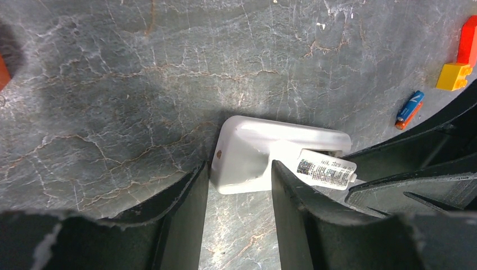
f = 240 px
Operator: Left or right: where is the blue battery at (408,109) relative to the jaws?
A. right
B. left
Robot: A.
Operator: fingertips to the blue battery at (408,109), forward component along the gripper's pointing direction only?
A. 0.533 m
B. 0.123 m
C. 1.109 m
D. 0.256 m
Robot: B.
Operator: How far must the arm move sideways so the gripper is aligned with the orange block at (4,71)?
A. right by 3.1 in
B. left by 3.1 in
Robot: B.
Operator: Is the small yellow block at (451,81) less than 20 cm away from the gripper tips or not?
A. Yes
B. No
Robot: B.
